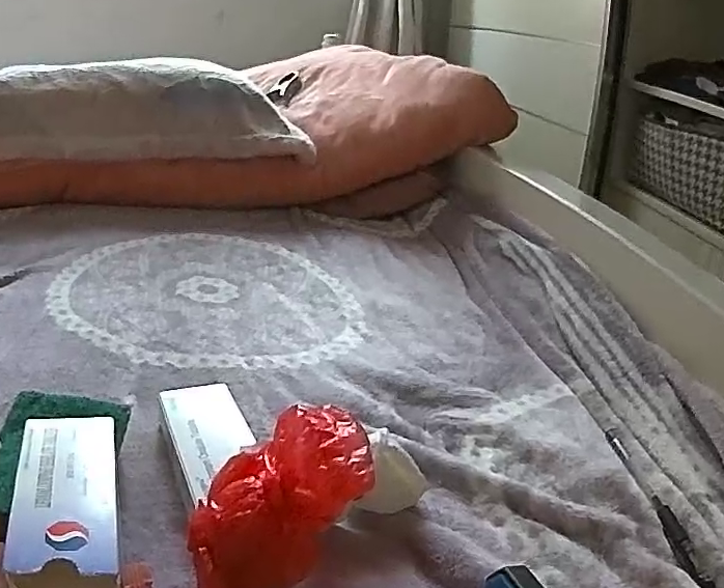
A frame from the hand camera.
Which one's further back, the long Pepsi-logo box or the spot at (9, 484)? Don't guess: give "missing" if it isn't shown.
spot at (9, 484)
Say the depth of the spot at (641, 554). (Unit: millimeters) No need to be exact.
310
